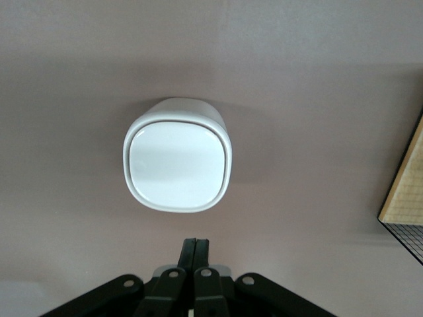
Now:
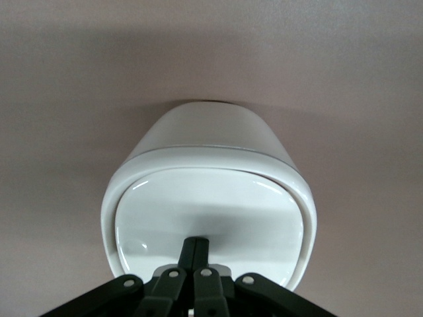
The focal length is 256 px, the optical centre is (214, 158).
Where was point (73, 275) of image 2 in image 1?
[87, 227]
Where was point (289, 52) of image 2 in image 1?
[231, 72]
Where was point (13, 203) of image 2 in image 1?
[51, 169]
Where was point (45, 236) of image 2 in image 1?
[70, 195]
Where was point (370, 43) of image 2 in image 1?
[277, 68]
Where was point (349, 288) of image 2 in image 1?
[287, 239]
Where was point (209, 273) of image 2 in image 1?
on the gripper
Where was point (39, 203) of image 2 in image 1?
[70, 169]
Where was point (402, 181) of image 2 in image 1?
[311, 156]
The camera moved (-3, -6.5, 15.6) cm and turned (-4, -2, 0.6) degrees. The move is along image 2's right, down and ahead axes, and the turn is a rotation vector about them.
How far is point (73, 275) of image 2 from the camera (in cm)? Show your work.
In image 1: (87, 227)
Lens distortion: small
Corrected for the turn = (87, 227) rotated by (4, 2, -0.6) degrees = (100, 208)
Disparity in y = 208 - 275 = -67 px
Pixels from centre = 208 - 158 = 50 px
Depth = (focal length * move down - pixels from centre * move ahead) / disparity = (256 * (-6.5) - 50 * 15.6) / (-67) = (-1664 - 780) / (-67) = -2444 / (-67) = 36.5 cm
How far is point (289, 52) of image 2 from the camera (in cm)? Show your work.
In image 1: (231, 72)
Lens distortion: small
Corrected for the turn = (231, 72) rotated by (4, 2, -0.6) degrees = (240, 51)
Disparity in x = 240 - 289 = -49 px
Pixels from centre = 240 - 214 = 26 px
Depth = (focal length * move right - pixels from centre * move ahead) / disparity = (256 * (-3) - 26 * 15.6) / (-49) = (-768 - 405.6) / (-49) = -1173.6 / (-49) = 24.0 cm
